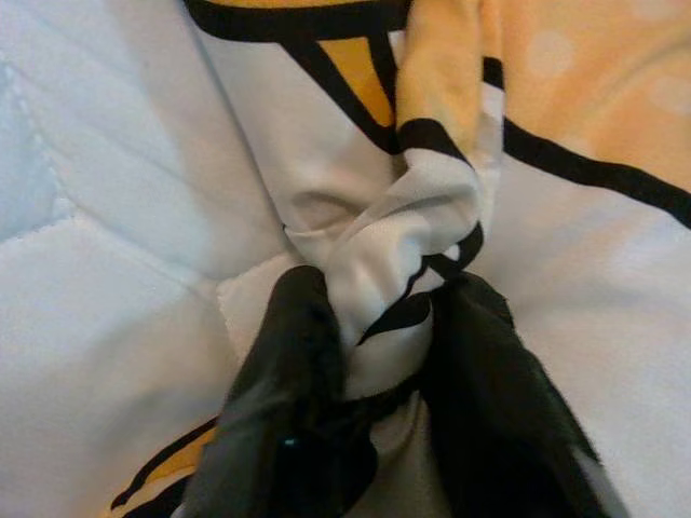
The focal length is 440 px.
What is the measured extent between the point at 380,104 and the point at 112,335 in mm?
71

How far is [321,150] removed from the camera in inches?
3.26

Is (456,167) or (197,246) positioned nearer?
(456,167)

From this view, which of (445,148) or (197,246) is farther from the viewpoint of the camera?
(197,246)

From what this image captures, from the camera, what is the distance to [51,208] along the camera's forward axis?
8.2cm

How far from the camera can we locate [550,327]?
3.40 inches

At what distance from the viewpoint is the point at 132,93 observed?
87mm

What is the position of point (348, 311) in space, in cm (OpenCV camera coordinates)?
(0.0, 0.9, 7.1)

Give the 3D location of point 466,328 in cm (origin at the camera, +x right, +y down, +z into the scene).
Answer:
(1.9, 1.1, 6.8)

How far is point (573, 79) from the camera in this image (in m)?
0.089

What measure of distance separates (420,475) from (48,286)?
0.078m

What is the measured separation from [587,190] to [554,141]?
1.2 cm

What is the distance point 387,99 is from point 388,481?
6.9 centimetres

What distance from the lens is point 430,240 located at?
0.072 m

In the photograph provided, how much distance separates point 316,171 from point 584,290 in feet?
0.186

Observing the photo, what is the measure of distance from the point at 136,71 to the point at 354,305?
64 mm

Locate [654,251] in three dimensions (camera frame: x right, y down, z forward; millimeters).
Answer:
(60, -1, 84)

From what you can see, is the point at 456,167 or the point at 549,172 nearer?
the point at 456,167

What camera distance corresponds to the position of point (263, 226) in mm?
97

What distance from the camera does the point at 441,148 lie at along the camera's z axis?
0.070 metres

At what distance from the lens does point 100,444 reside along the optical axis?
3.52 inches
